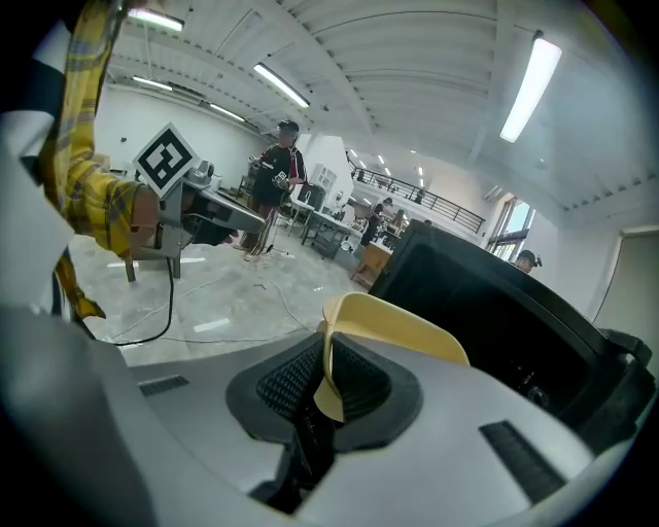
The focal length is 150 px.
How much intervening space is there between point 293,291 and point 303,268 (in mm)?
675

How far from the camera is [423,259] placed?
0.829ft

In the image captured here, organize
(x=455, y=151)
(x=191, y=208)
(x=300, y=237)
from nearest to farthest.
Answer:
(x=191, y=208), (x=455, y=151), (x=300, y=237)

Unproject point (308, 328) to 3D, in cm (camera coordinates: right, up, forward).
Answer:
(-20.2, -61.6, 132.6)

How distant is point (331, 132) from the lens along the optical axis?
3124 millimetres

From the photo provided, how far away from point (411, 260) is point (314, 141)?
4438 millimetres

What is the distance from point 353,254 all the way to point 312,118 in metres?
3.470

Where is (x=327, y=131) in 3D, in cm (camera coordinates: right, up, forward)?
(-7.2, 314.2, 314.7)

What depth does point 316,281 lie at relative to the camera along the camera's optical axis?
216.7cm

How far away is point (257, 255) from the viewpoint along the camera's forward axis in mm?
2089

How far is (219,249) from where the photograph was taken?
1.773m

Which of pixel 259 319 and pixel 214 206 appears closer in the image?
pixel 214 206

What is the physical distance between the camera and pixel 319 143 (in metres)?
3.612

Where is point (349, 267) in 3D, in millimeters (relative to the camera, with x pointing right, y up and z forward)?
(387, -138, 3203)

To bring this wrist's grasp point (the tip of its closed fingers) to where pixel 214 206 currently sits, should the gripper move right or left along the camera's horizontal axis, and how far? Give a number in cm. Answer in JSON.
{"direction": "left", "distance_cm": 14.3}

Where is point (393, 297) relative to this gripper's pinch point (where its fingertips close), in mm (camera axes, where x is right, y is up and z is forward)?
(129, -20, 180)

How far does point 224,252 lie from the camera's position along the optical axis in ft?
5.843

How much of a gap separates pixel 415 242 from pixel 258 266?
194.3cm

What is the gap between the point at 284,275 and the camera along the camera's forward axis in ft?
6.408

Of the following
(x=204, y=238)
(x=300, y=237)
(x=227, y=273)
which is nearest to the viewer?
(x=204, y=238)

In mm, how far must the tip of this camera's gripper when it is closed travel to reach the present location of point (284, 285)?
1754

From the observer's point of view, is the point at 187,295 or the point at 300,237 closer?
the point at 187,295

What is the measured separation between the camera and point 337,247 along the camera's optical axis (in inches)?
125.56

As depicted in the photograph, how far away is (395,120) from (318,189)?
7.480 feet

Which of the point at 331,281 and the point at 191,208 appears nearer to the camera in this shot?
the point at 191,208

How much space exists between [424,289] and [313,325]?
1292 mm

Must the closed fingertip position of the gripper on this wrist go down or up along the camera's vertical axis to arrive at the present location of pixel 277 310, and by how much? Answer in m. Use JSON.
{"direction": "down", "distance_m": 0.412}
